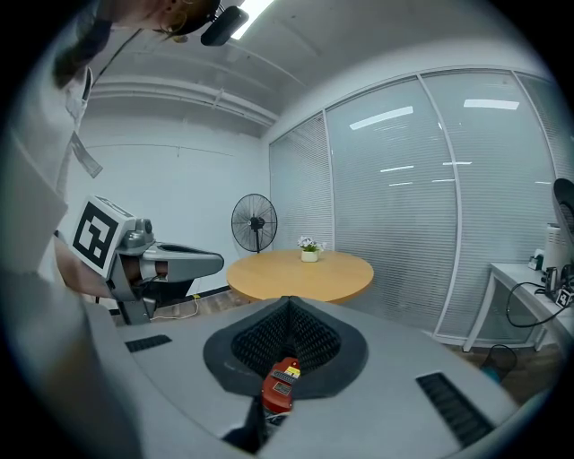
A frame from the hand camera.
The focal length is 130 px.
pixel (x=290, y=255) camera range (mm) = 1191
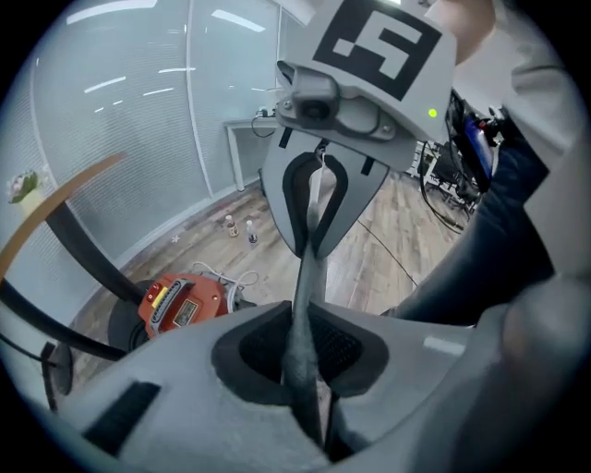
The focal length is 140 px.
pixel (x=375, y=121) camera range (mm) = 64
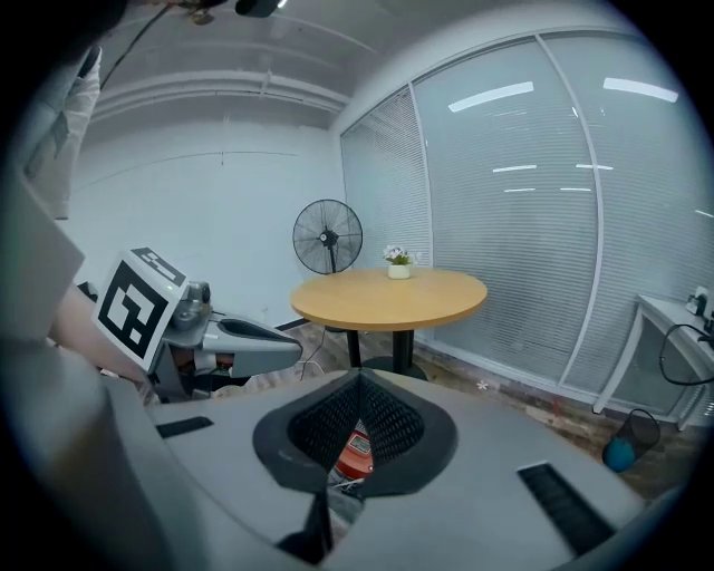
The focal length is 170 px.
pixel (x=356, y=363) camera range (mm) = 1118
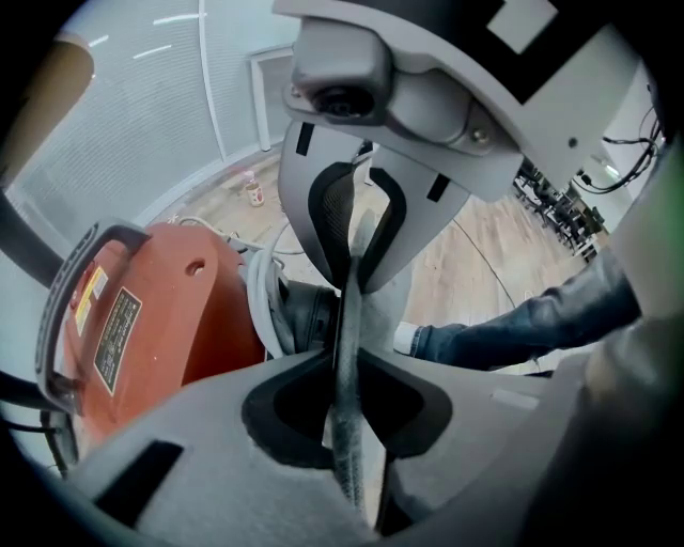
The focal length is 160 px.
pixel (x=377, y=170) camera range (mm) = 84
